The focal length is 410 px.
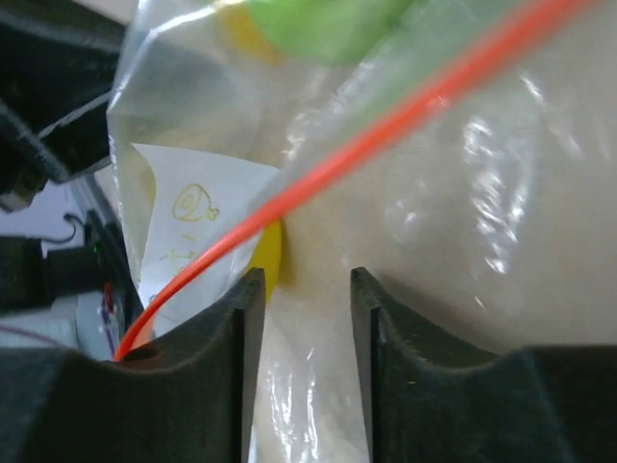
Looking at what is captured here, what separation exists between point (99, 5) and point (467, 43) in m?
0.459

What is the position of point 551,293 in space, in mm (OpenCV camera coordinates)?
(63, 16, 105)

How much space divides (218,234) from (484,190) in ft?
0.370

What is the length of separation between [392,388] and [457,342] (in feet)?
0.055

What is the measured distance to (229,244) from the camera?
0.580ft

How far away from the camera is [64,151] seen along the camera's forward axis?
0.171 meters

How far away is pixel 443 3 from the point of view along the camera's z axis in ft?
0.387

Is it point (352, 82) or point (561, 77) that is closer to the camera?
point (561, 77)

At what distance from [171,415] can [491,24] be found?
0.117 meters

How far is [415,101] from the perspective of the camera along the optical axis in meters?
0.130

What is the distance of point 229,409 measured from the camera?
0.084 m

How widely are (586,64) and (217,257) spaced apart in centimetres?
14.2

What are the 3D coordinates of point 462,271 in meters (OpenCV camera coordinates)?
(0.047, 0.012, 0.125)

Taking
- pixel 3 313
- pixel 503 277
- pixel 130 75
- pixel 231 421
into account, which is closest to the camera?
pixel 231 421

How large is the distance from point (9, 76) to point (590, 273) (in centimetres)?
19.8

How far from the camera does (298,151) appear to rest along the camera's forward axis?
17.8 cm

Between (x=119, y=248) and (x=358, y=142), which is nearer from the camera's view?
(x=358, y=142)

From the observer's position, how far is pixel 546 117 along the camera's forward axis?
3.94 inches

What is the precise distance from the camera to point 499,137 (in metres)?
0.110

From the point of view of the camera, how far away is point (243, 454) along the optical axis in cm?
10.2

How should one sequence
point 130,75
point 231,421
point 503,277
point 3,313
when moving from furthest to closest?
point 3,313 → point 130,75 → point 503,277 → point 231,421

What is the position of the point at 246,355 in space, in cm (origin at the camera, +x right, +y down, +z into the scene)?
(-1.6, 3.2, 10.4)

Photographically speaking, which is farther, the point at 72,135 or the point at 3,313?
the point at 3,313
